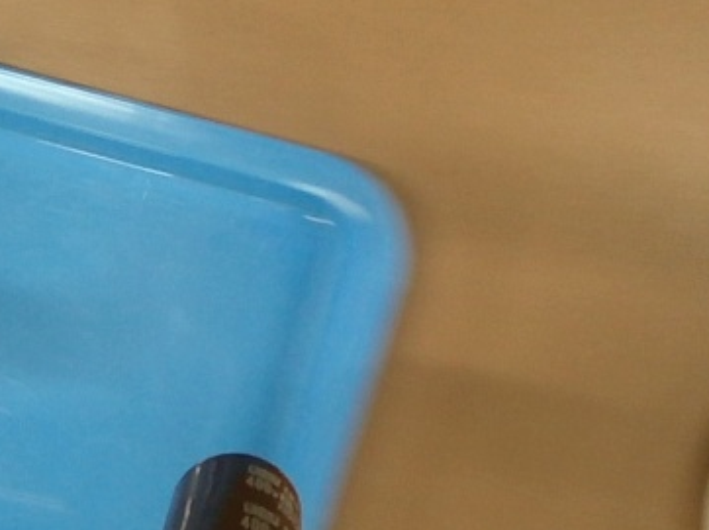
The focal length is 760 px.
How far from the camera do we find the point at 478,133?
297mm

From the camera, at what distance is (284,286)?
30.1cm

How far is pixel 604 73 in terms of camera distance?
0.29 metres

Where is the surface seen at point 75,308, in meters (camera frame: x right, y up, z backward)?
(-0.113, -0.017, -0.298)

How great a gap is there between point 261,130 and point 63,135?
0.246 feet

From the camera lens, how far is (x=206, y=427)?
1.021 ft

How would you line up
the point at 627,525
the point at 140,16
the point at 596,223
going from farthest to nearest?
the point at 627,525
the point at 596,223
the point at 140,16

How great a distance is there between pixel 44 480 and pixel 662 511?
0.881 feet

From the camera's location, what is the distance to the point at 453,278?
0.31 metres

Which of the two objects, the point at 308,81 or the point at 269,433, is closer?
the point at 308,81

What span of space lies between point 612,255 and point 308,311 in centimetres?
12.0

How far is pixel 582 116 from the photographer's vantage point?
0.30m

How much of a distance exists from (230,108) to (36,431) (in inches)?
6.21

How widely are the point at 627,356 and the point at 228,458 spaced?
0.21 m

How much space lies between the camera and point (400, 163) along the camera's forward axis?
297 millimetres

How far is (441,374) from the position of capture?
0.31 metres

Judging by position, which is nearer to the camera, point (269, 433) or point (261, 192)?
point (261, 192)

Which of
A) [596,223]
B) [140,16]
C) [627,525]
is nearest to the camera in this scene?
[140,16]

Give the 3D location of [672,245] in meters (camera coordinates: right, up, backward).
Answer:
(0.122, 0.007, -0.309)

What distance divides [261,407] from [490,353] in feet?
0.32

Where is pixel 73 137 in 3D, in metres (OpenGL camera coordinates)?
(-0.107, 0.048, -0.284)

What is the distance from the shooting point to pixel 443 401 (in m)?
0.32

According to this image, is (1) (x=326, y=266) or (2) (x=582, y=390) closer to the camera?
(1) (x=326, y=266)
